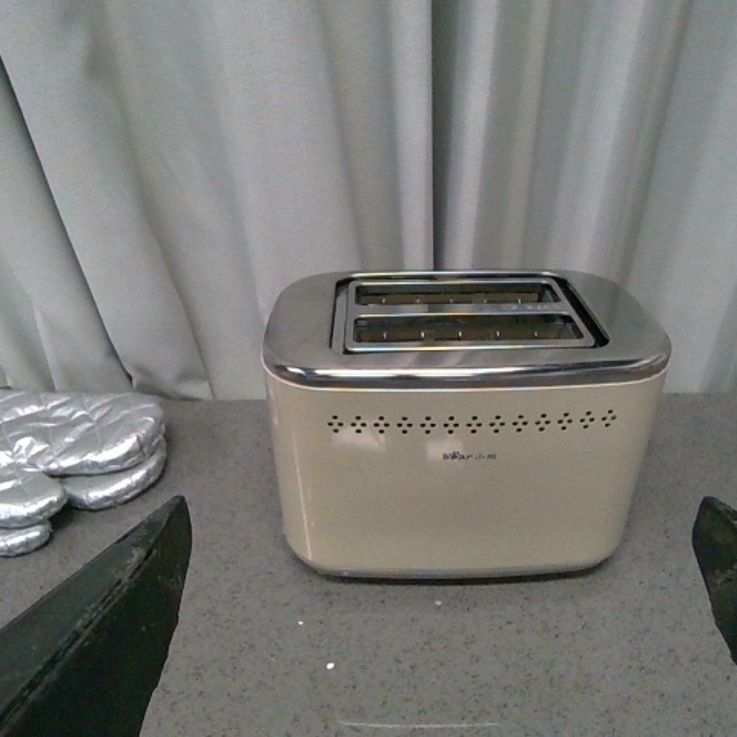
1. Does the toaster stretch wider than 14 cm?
yes
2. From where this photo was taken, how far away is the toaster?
34.8 cm
